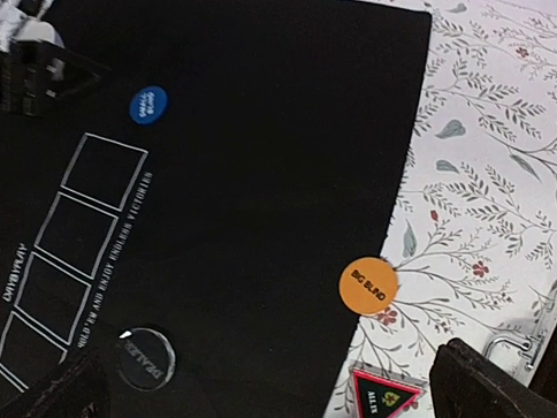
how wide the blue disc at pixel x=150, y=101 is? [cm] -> 4.8 centimeters
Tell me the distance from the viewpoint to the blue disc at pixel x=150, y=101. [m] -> 0.429 meters
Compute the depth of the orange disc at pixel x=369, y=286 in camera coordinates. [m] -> 0.307 meters
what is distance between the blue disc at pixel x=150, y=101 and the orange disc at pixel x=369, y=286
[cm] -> 30.3 centimeters
